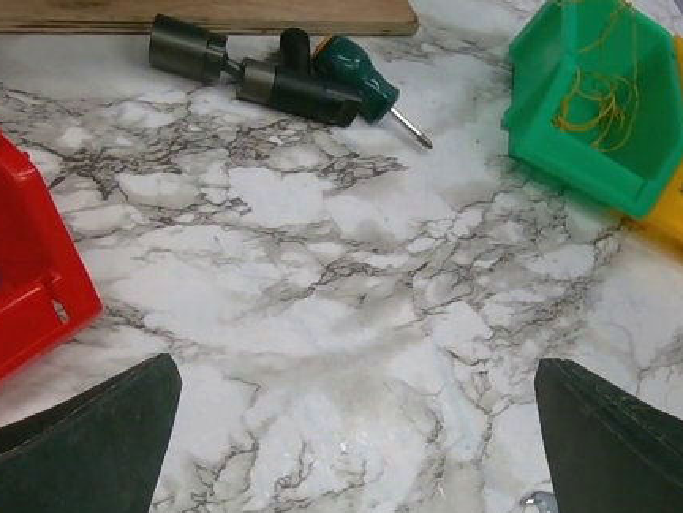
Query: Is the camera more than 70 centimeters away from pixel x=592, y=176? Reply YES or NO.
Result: NO
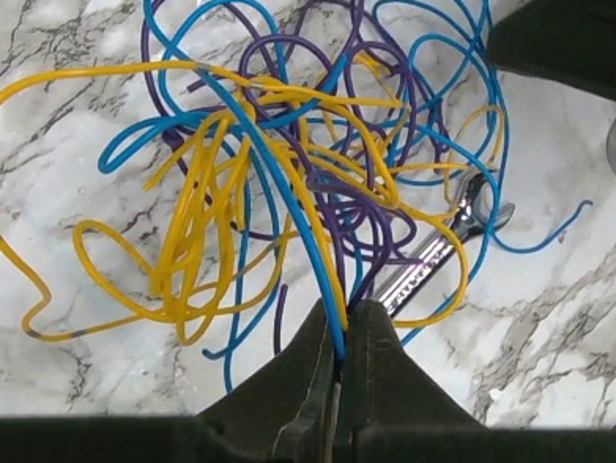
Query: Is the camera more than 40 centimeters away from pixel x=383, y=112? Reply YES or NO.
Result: NO
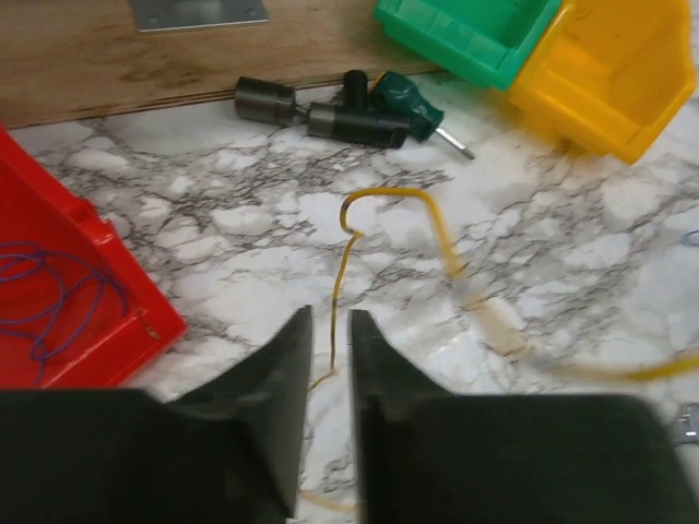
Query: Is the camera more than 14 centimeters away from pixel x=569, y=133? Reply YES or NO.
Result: YES
